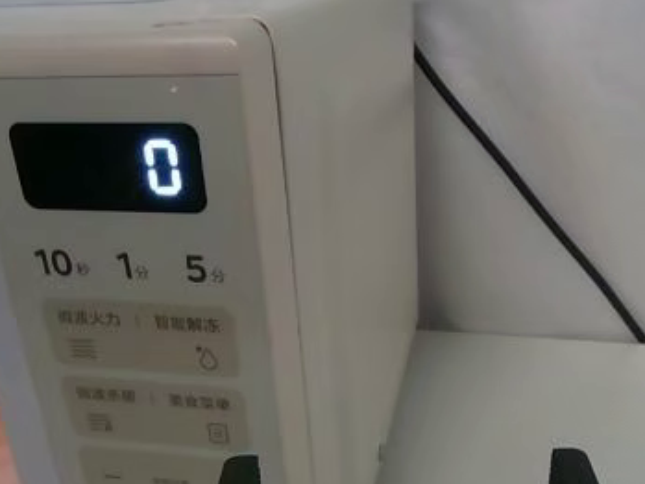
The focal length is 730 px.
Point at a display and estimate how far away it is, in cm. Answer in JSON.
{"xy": [108, 165], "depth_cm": 18.5}
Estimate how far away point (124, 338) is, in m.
0.206
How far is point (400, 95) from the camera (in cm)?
39.6
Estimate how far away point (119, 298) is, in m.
0.201
